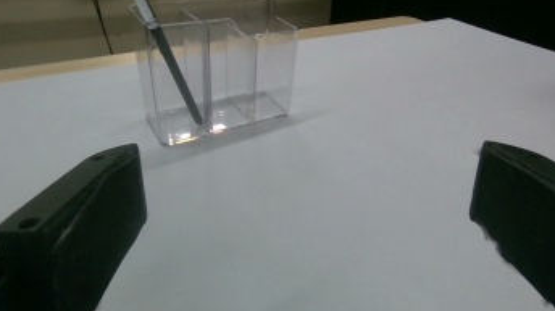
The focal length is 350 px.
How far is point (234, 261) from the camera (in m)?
0.203
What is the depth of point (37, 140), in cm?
28.7
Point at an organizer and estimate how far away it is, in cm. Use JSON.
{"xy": [231, 39], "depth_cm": 26.7}
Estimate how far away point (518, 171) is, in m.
0.071
